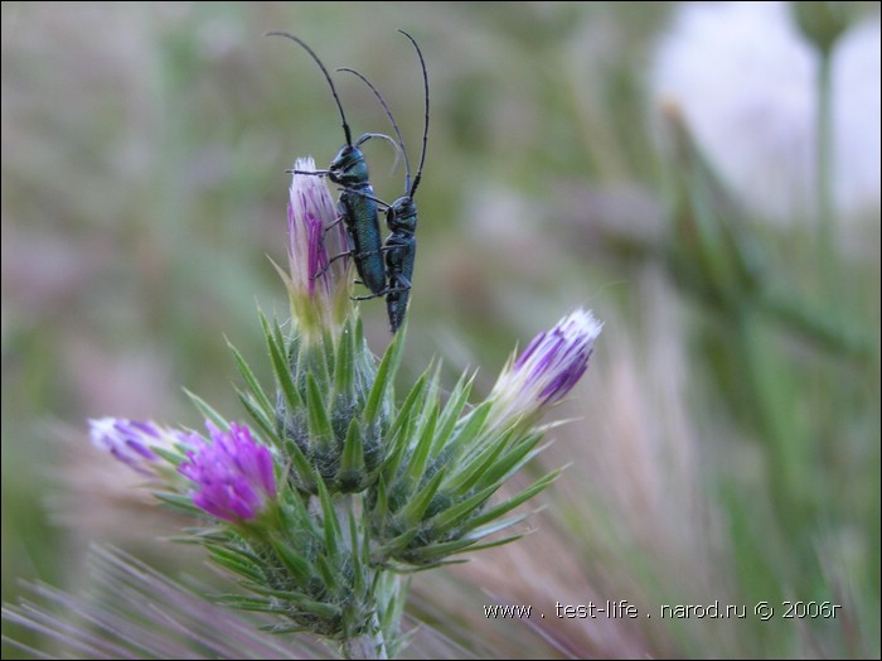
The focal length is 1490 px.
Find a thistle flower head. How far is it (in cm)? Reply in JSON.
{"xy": [315, 251], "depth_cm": 11.2}
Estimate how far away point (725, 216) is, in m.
0.181
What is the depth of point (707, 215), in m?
0.180
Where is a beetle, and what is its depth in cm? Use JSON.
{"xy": [401, 217], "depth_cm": 12.6}
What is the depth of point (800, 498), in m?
0.165
